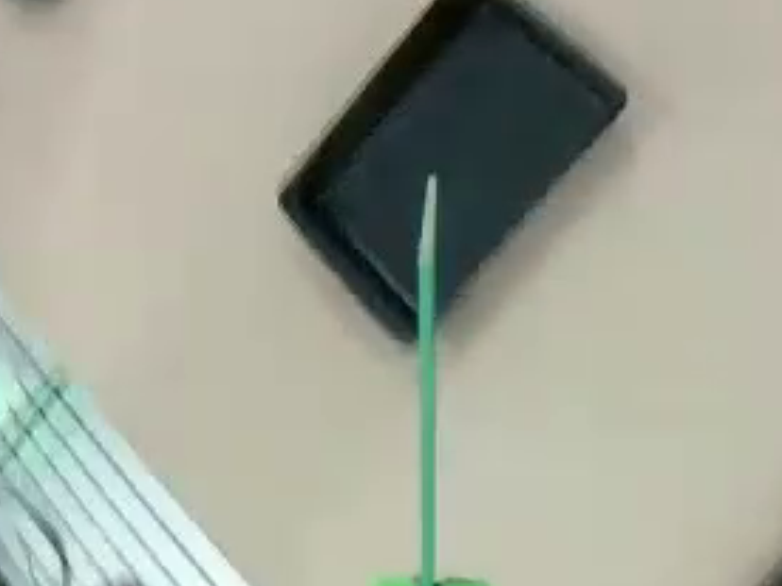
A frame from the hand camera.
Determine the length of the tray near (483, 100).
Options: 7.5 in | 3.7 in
7.5 in
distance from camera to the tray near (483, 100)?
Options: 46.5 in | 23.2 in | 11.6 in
23.2 in
